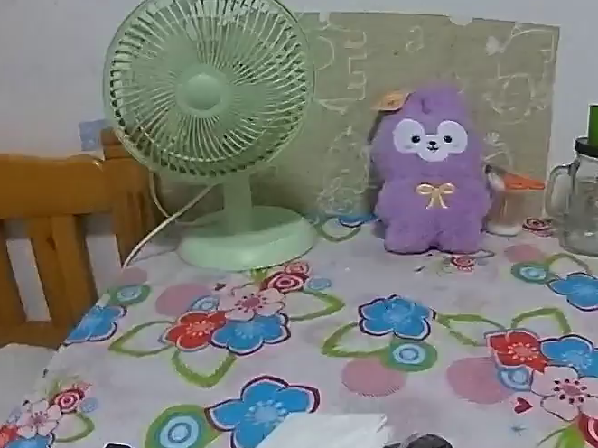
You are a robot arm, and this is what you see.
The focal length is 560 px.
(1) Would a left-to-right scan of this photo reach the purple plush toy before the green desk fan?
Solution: no
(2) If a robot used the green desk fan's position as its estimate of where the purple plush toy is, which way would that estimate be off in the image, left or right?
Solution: left
